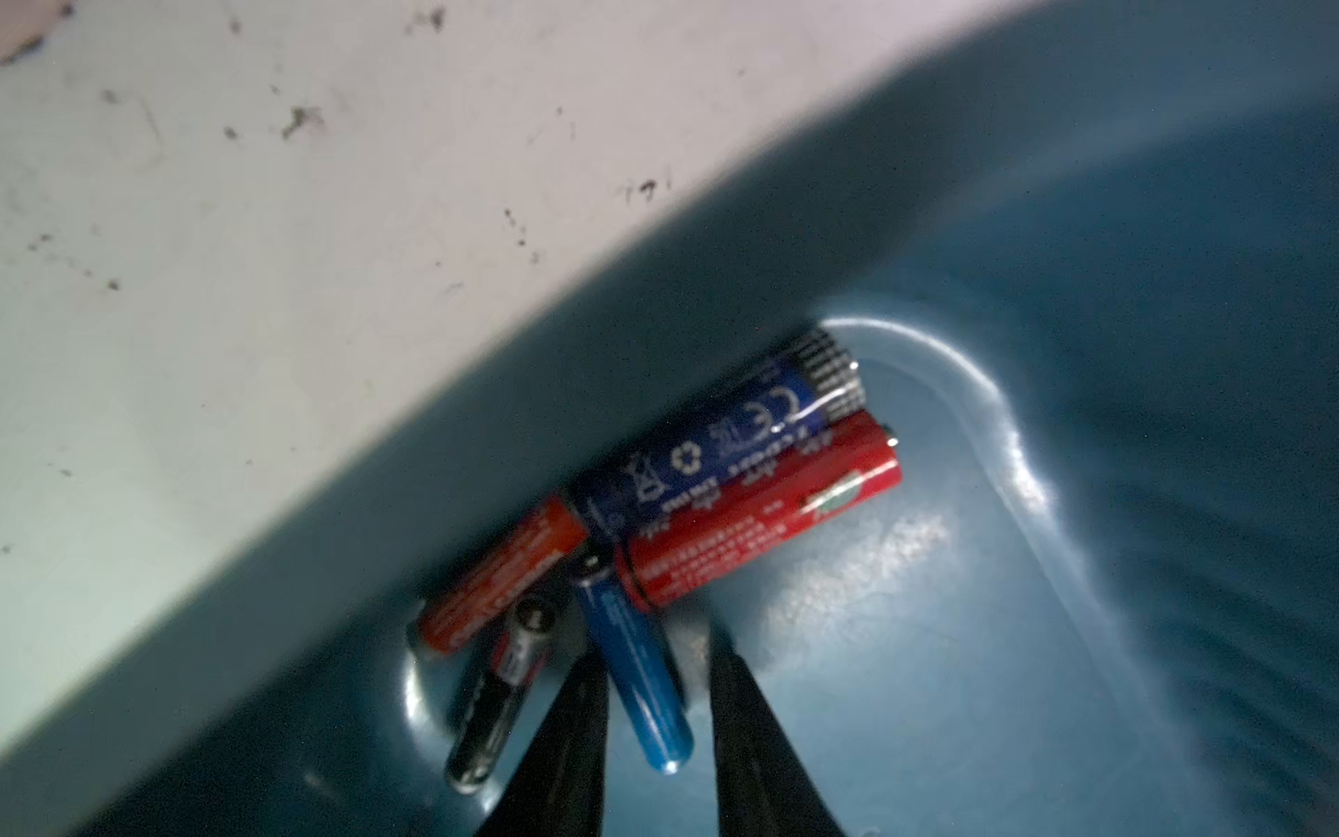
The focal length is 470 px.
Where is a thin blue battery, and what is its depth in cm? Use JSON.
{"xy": [621, 629], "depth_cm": 8.4}
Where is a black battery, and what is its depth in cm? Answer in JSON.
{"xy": [518, 655], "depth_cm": 8.7}
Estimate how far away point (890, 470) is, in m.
0.070
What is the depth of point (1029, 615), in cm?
9.3
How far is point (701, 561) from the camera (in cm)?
7.6
